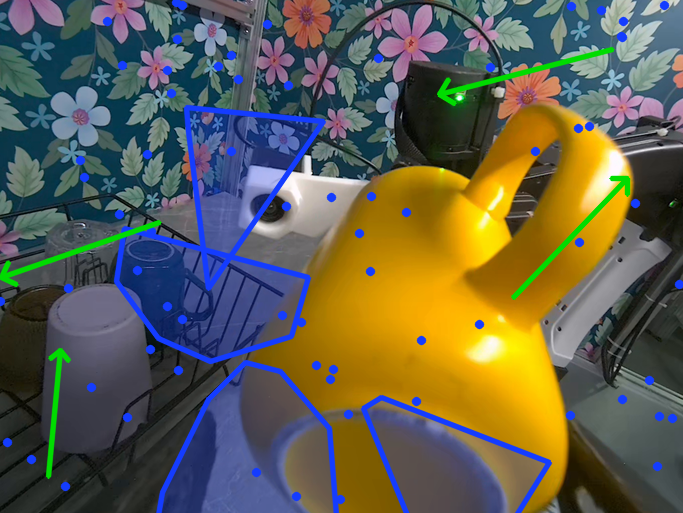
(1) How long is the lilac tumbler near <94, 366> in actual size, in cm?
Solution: 15.0
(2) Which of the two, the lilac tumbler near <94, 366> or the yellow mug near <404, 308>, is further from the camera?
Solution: lilac tumbler
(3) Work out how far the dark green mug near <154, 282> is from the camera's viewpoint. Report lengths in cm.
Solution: 37.9
